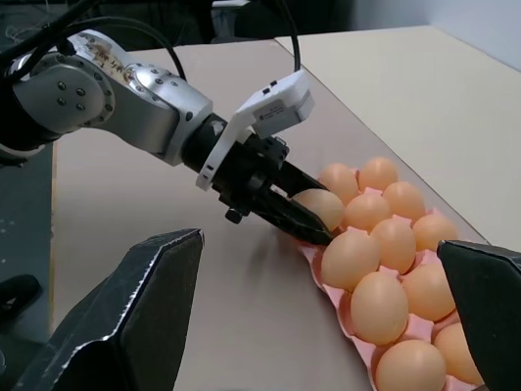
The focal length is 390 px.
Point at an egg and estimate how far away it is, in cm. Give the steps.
Pixel: (410, 368)
Endpoints: (374, 380), (444, 362)
Span in pixels = sqrt((444 - 374)^2 + (380 - 362)^2) = 72 px
Real span ≈ 4.5 cm
Depth = focal length * real span / span in pixels = 390 * 4.5 / 72 = 24.4 cm
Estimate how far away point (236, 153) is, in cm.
28.6
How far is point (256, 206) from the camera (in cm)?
29.8
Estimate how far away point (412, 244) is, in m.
0.308
